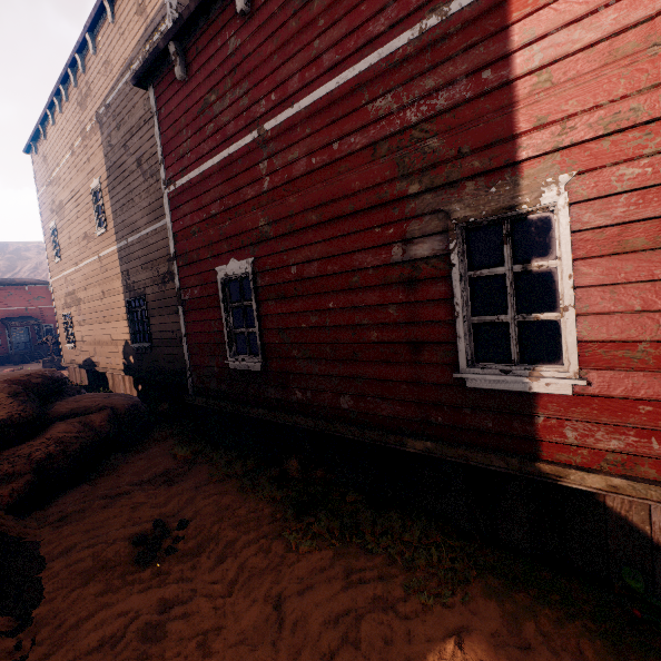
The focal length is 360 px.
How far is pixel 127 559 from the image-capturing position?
3.95m

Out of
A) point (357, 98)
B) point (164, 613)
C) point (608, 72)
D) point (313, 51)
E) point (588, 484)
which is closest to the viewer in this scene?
point (608, 72)

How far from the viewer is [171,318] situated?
933 cm

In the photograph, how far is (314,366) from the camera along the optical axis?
4.79m

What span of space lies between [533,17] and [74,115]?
15039 mm

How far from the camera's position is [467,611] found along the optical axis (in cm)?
288

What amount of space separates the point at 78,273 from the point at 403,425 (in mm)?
15256

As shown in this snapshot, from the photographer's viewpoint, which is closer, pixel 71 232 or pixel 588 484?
pixel 588 484

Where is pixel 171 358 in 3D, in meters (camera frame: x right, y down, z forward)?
(-4.28, 0.76, 9.63)

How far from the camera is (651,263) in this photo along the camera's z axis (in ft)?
8.12

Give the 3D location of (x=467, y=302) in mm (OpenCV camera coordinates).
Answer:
(1305, -272, 3375)

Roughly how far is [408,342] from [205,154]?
4.65 metres

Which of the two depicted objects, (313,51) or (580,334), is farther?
(313,51)

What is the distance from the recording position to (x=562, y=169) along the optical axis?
8.95ft

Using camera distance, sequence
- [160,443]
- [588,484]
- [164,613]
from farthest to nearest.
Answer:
[160,443], [164,613], [588,484]

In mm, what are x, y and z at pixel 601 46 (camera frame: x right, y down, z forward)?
(1922, -2018, 2499)

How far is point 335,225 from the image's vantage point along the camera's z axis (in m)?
4.25

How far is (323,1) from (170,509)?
654 centimetres

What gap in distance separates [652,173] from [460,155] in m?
1.39

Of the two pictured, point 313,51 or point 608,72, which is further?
point 313,51

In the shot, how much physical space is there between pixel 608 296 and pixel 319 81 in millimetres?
3751

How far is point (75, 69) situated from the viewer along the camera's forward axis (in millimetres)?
11593

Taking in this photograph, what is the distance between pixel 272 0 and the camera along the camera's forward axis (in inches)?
175
